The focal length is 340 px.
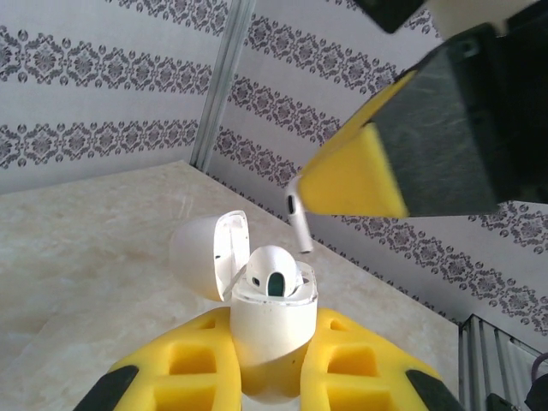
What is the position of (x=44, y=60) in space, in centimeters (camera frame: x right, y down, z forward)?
(-32.7, -21.7, 48.7)

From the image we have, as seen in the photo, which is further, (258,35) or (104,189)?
(258,35)

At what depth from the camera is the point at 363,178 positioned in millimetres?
119

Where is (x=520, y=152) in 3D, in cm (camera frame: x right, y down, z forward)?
(9.1, -2.0, 12.0)

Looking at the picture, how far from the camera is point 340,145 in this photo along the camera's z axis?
12.4 cm

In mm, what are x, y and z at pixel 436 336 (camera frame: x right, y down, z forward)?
(290, 221, 577)

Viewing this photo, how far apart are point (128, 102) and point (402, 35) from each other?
0.535m

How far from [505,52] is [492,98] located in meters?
0.015

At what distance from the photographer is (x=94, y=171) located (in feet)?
2.147

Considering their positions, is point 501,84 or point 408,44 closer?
point 501,84

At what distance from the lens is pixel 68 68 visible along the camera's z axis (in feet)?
1.713

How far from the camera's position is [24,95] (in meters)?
0.487

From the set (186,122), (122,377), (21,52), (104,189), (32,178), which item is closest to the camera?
(122,377)

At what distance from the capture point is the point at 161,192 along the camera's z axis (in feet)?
2.237

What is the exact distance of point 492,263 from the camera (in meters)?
0.640

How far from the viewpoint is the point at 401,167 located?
115mm

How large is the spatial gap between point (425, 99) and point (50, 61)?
0.568 meters

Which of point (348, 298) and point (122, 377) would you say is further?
point (348, 298)

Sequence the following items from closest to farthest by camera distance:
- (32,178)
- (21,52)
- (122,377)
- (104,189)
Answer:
(122,377) < (21,52) < (32,178) < (104,189)

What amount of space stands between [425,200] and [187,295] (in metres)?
0.404

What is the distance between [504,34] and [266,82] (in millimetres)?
705

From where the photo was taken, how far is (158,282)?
465 millimetres

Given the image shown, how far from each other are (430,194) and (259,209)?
653mm
